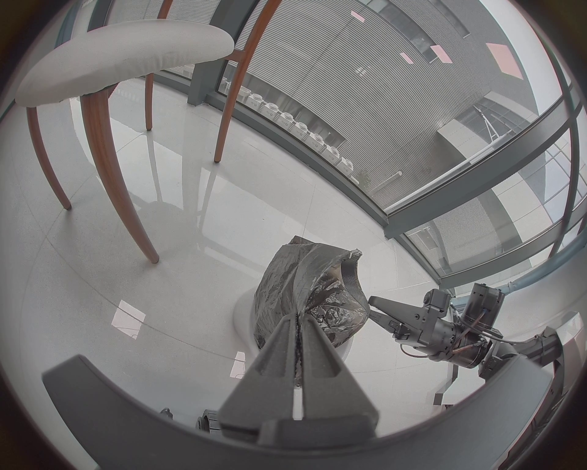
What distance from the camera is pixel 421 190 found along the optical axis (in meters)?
0.77

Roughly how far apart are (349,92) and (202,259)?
0.81 meters

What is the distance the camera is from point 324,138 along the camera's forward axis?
0.71 m

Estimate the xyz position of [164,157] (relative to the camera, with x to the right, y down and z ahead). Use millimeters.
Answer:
(-423, -253, 394)

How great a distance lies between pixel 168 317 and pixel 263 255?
31.3cm

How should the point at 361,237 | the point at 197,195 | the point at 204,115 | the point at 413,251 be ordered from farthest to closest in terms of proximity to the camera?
the point at 413,251, the point at 361,237, the point at 204,115, the point at 197,195

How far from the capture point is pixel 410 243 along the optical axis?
109.9cm

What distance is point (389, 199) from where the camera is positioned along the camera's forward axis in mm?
930

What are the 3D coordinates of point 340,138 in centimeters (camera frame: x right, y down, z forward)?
(24.4, -50.7, 73.9)

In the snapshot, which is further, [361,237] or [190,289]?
[361,237]

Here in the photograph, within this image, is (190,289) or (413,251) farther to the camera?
(413,251)

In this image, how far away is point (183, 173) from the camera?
42.0 centimetres

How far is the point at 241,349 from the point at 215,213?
39.2 centimetres

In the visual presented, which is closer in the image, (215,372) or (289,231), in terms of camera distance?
(215,372)

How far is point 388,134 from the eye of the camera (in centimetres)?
64.8

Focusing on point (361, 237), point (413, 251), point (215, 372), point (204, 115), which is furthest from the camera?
point (413, 251)

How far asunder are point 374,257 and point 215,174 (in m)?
0.87

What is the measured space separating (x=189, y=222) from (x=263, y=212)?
0.24 metres

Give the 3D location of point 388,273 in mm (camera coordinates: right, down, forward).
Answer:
(585, 235, 882)

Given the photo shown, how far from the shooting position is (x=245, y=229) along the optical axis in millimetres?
482

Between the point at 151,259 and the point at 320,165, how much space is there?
32.21 inches

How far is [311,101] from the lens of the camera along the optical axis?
0.57 m

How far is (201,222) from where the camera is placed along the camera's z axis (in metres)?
0.41
